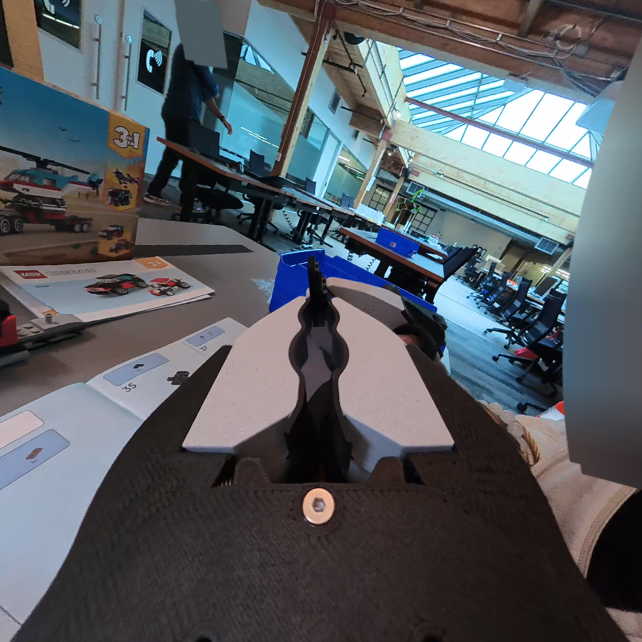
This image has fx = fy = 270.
(1) what is the distance from camera to the surface at (96, 13) minus the distance to the table near (215, 239)
Options: 5.182 m | 2.441 m
Solution: 2.441 m
(2) What's the range from the camera to the person near (187, 121)?
Options: 5.231 m | 10.202 m | 2.682 m
Solution: 2.682 m
(3) Calculate the distance from the closed booklet near (111, 285) to the person near (187, 121).
Options: 0.742 m | 0.357 m | 1.544 m | 3.211 m
Solution: 3.211 m
(4) Has the closed booklet near (111, 285) got more than 0.7 m of space between it and the camera?
Options: Yes | No
Solution: No
